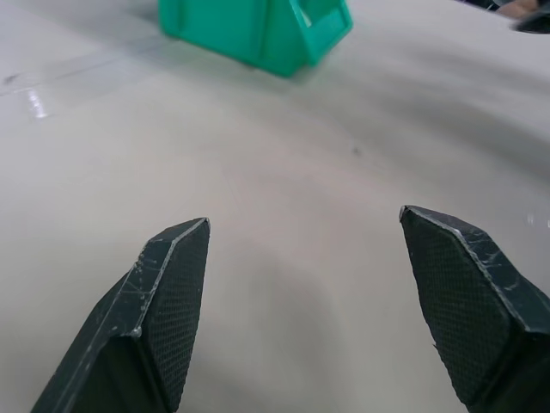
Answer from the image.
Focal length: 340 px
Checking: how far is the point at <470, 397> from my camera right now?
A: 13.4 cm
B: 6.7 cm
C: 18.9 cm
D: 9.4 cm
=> B
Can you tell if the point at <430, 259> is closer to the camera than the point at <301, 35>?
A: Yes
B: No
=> A
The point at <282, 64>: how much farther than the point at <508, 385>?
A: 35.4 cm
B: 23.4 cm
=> B
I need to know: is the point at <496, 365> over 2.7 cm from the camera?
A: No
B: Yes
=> B
